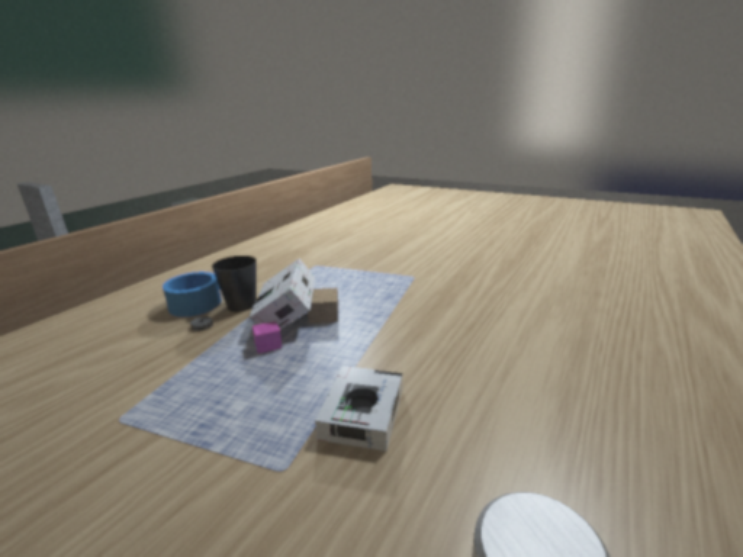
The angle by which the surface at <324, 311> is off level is 90°.
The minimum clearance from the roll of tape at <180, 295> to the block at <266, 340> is 16 centimetres.
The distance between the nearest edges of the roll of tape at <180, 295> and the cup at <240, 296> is 1 centimetre.
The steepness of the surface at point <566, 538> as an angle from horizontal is 0°.
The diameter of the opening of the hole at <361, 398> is 4 centimetres.
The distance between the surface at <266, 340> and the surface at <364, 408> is 21 centimetres.
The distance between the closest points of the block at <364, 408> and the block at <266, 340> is 13 centimetres.
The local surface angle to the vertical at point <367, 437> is 0°.
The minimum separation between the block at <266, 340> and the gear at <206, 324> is 10 centimetres.
